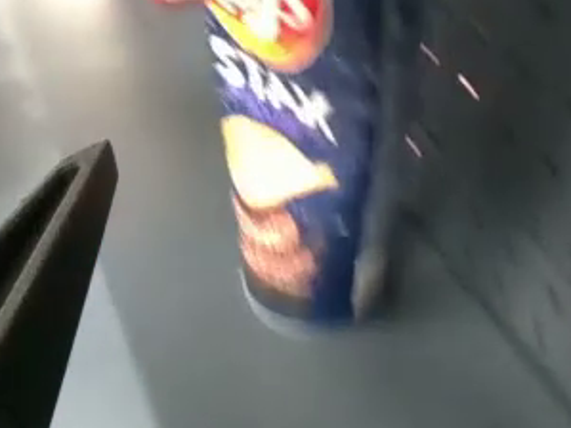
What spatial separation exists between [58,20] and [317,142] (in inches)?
12.93

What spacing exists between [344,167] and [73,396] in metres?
0.160

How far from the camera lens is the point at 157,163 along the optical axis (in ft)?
1.225

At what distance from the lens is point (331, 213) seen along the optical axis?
23.1 centimetres

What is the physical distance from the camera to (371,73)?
0.189 m

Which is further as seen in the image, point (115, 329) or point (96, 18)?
point (96, 18)

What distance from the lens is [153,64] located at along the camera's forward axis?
16.89 inches

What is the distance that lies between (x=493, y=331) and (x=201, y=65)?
262 mm

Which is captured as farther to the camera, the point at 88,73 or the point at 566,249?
the point at 88,73

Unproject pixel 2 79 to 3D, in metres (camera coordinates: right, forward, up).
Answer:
(-0.185, 0.414, 0.089)

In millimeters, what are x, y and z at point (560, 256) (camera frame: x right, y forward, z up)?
(112, 247, -17)

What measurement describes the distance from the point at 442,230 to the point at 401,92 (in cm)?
13.1

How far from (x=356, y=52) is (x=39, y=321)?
12.5cm

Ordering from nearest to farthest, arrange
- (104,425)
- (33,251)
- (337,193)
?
(33,251) < (337,193) < (104,425)

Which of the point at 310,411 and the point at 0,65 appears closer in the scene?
the point at 310,411

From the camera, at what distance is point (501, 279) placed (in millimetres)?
287

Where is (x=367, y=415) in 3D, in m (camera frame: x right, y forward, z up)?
(0.035, 0.266, -0.085)

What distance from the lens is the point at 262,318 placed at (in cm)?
29.9

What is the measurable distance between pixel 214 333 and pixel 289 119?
0.435 feet

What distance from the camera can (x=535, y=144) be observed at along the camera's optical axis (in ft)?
0.757

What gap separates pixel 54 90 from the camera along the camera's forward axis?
0.407m

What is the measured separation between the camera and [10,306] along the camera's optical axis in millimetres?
84

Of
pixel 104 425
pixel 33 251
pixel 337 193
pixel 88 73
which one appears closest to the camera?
pixel 33 251
